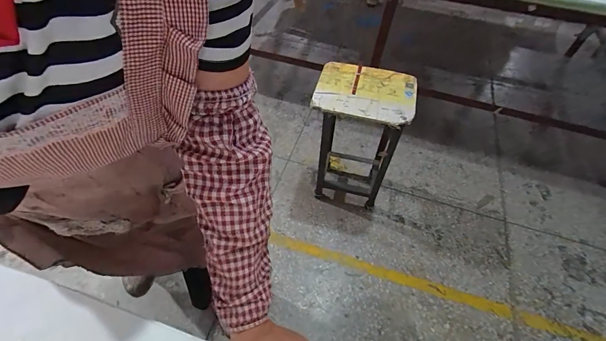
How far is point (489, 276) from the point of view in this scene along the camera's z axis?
1161 mm

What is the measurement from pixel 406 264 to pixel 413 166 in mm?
527

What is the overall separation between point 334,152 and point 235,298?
1.150 meters

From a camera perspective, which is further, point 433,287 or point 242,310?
point 433,287

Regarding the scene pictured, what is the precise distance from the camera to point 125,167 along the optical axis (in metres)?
0.360

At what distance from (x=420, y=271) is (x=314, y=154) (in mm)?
736

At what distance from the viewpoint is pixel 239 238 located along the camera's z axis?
327 mm

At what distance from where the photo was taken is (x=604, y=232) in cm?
127.2

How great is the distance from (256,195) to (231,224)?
4.2 centimetres

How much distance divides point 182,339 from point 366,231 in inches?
39.73

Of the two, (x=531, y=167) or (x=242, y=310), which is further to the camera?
(x=531, y=167)

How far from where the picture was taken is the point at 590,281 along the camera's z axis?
116.5cm

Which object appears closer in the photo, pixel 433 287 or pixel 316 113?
pixel 433 287

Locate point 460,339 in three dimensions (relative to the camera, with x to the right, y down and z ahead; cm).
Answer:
(55.4, 59.5, 102.7)

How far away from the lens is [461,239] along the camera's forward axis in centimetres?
128.5

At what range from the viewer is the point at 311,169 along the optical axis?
146.3cm

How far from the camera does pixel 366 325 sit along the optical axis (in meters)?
1.044

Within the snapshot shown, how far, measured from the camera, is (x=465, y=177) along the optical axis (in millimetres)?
1501

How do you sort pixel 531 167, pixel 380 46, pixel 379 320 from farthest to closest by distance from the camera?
1. pixel 531 167
2. pixel 380 46
3. pixel 379 320

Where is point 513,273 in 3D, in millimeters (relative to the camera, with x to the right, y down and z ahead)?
(832, 405, 1153)

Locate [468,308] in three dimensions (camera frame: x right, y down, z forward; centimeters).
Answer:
(61.6, 51.1, 108.4)

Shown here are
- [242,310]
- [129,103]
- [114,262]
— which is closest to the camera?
[129,103]

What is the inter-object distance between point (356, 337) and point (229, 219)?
91.3cm
